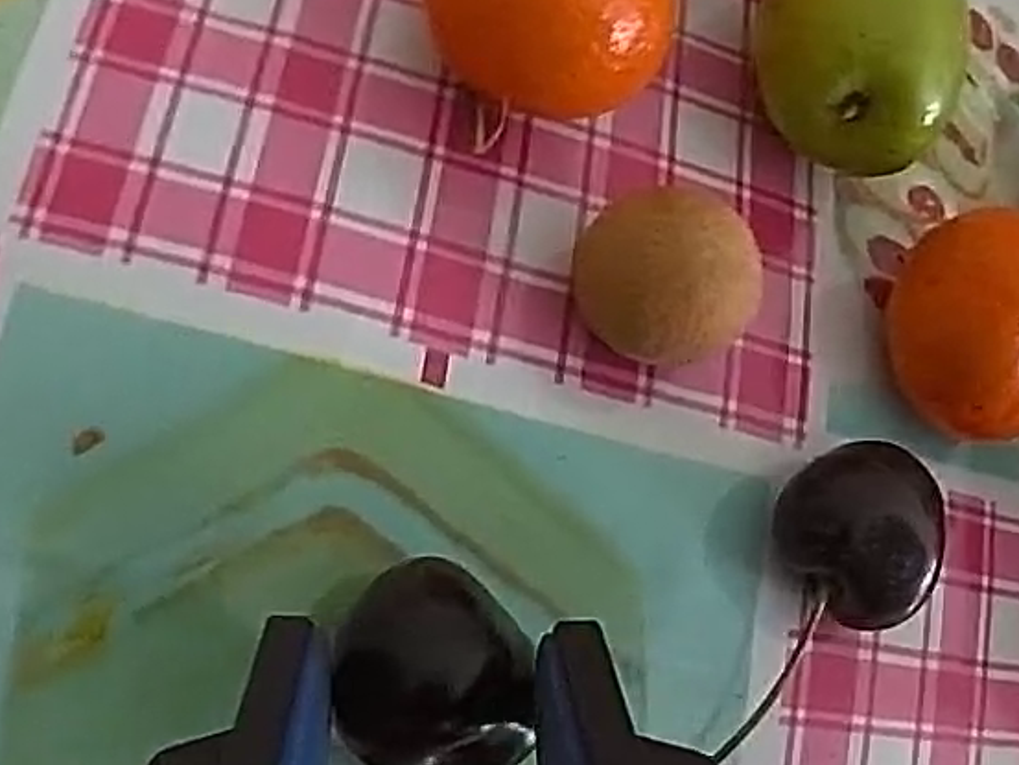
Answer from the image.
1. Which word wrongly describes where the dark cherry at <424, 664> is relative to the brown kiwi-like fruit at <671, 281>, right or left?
right
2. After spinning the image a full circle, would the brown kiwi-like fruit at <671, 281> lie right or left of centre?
right
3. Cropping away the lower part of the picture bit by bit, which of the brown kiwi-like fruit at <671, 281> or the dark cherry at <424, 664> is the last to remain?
the brown kiwi-like fruit
